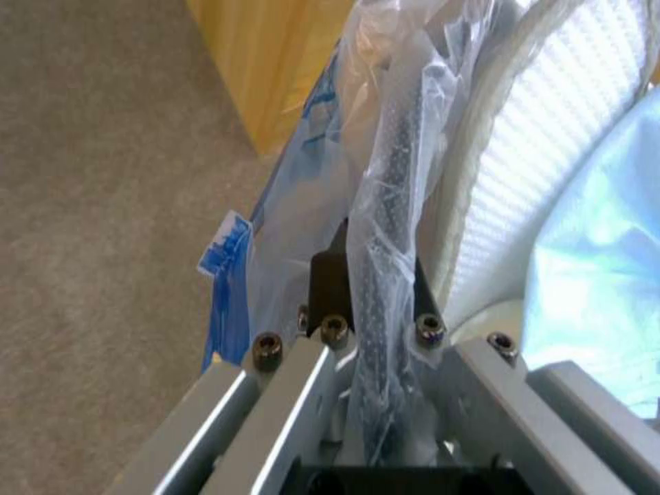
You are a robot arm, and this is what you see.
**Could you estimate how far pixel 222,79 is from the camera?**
around 577 mm

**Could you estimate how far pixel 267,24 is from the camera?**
around 420 mm

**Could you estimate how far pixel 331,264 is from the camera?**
around 116 mm

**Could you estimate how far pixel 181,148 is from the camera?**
around 519 mm

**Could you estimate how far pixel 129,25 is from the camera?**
around 537 mm

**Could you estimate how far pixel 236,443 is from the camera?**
around 66 mm

